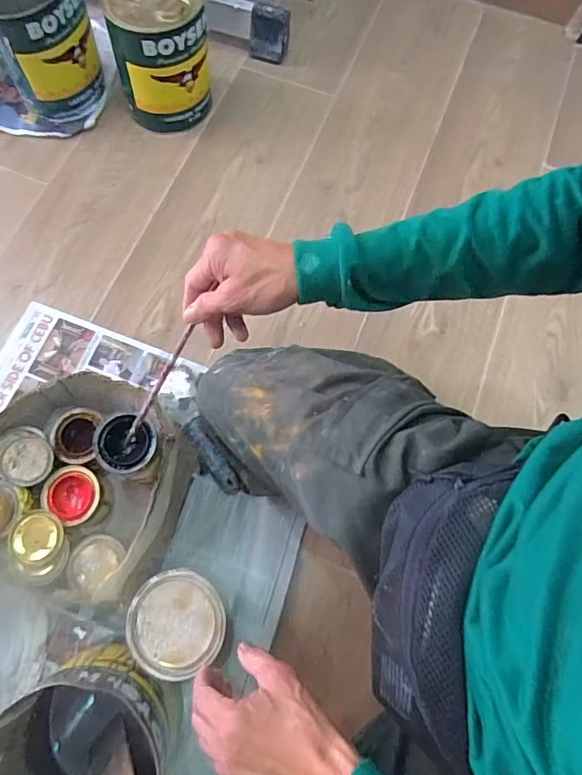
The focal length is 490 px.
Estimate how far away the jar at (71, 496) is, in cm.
65.6
